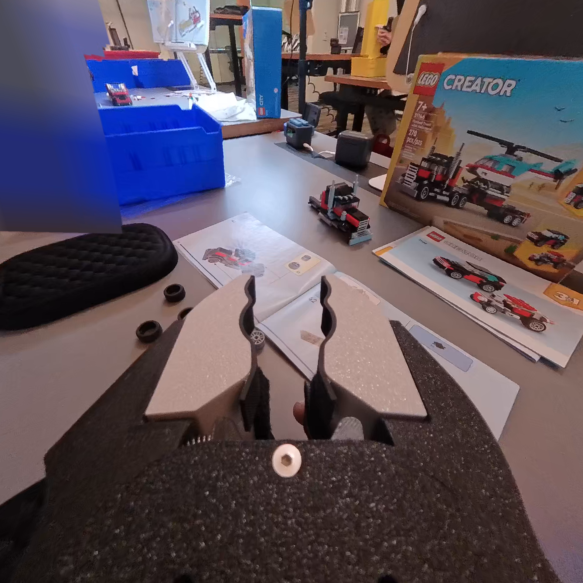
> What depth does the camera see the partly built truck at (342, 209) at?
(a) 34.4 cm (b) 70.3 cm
a
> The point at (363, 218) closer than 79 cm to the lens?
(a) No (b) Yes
b
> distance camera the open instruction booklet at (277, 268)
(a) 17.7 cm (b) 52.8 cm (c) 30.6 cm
c
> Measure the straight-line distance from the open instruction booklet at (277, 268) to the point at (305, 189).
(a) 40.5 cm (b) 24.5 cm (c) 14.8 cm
b
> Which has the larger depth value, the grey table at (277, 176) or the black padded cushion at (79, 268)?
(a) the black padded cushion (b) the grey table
b
